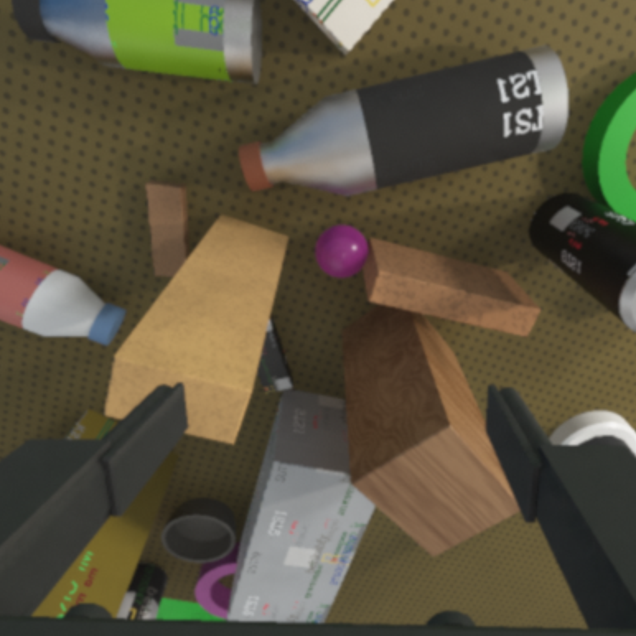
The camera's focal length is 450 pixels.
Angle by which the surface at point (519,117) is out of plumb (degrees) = 85
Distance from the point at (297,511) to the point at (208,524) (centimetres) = 17.8
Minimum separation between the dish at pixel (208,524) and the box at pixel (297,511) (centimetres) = 0.7
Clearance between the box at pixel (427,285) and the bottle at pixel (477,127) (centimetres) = 4.5
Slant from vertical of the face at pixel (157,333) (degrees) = 0
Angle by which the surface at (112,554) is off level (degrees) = 90
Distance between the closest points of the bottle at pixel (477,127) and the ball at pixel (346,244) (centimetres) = 2.7
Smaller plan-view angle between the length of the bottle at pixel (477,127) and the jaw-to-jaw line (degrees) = 11
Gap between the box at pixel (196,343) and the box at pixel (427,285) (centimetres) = 6.2
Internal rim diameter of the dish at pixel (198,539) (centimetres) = 6.6
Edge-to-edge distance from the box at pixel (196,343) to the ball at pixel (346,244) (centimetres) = 2.1
